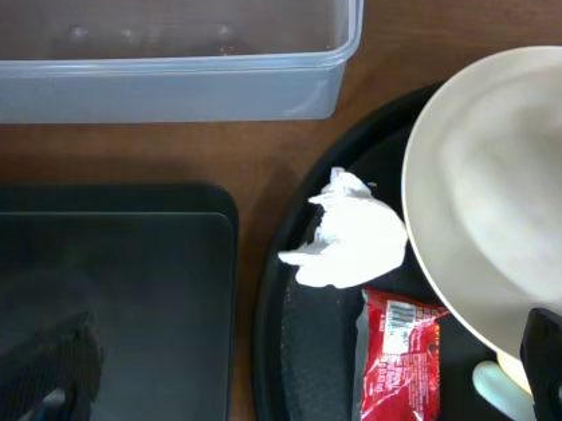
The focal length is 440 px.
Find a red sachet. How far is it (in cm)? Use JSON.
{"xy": [399, 327], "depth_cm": 26.3}
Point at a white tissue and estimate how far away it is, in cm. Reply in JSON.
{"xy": [357, 248], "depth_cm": 25.9}
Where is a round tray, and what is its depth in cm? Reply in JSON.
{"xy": [303, 345], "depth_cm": 27.4}
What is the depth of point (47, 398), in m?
0.078
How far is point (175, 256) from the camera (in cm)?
29.3
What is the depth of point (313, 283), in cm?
27.4
